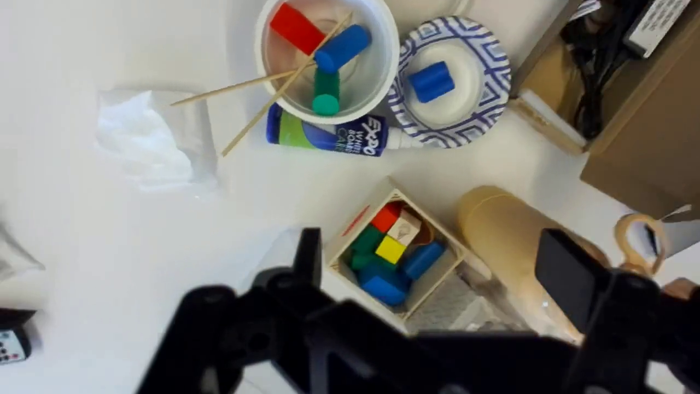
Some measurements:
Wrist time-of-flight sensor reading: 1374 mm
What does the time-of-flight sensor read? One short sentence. The time-of-flight sensor reads 1374 mm.
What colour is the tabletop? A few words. It is white.
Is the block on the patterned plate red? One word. Blue
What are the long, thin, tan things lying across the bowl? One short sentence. They are wooden sticks.
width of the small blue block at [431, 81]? Looks like 47 millimeters.
